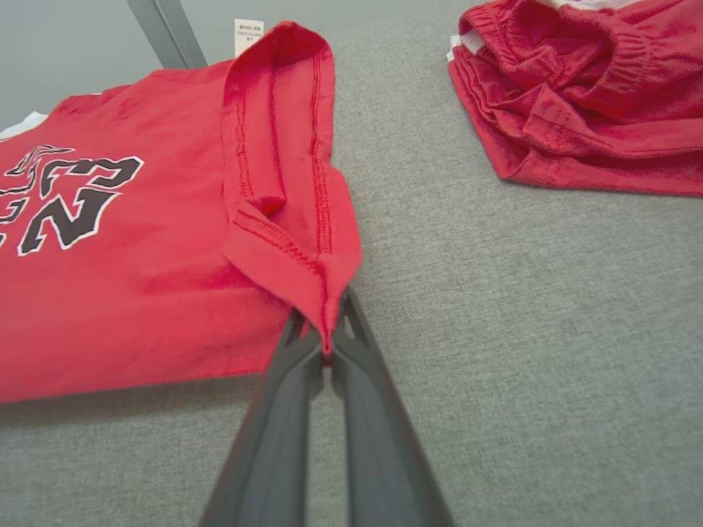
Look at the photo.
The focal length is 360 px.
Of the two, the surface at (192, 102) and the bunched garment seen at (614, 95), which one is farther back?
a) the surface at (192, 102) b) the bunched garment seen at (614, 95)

a)

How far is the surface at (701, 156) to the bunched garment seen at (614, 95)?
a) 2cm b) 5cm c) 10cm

b)

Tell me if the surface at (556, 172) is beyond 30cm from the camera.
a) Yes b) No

b)

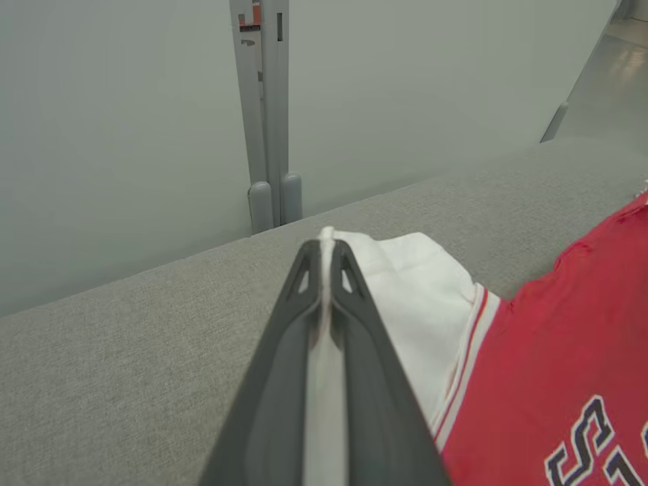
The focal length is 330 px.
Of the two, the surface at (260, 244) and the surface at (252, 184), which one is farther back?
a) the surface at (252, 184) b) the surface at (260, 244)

a)

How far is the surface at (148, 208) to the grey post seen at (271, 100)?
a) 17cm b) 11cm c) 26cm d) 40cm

c)

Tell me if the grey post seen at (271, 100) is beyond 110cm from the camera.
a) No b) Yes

a)

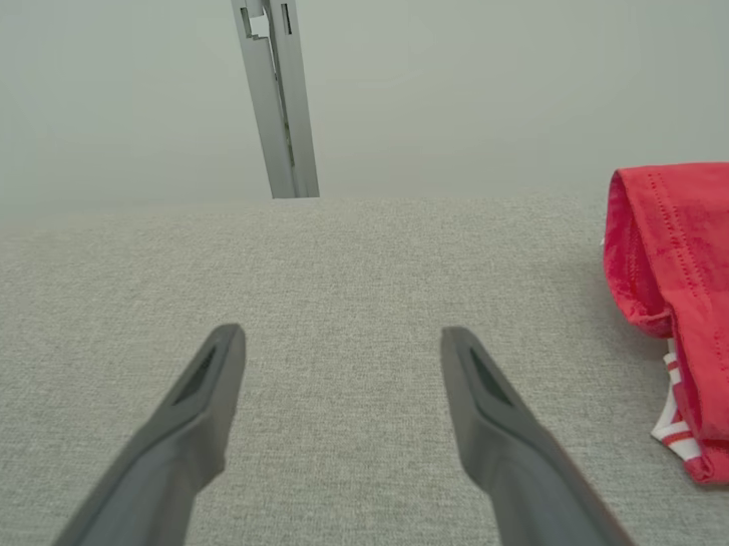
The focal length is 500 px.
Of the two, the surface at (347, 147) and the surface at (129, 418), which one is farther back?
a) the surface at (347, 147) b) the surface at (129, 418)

a)

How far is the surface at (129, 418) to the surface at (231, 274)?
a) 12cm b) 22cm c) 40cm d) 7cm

a)

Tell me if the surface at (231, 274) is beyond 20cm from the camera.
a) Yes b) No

a)

